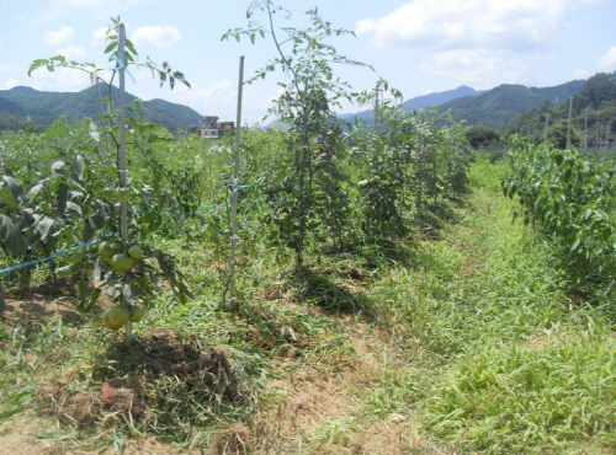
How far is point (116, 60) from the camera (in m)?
2.279
